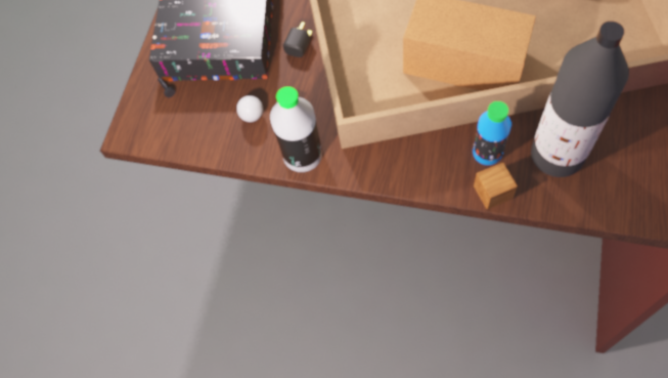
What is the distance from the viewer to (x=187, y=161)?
1153 mm

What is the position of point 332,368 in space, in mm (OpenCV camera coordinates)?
(-3, 440, 1656)

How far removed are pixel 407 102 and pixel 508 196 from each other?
0.799 ft

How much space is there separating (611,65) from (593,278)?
98.2 centimetres

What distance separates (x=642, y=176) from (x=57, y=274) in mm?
1467

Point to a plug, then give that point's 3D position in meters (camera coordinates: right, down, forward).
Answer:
(297, 41), at (-0.064, -0.259, 1.203)

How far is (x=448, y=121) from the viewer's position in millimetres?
1121

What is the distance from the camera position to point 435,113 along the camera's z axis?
1.091m

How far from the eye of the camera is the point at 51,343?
68.84 inches

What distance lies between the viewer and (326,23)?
4.109 ft

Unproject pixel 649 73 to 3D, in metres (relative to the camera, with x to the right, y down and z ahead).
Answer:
(0.520, -0.191, 1.099)

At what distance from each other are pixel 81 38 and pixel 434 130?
1460 mm

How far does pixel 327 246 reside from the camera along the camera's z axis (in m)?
1.797

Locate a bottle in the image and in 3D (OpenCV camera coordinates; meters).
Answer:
(581, 101), at (0.330, -0.116, 0.892)

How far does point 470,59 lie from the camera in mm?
1096

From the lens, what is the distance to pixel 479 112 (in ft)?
3.650
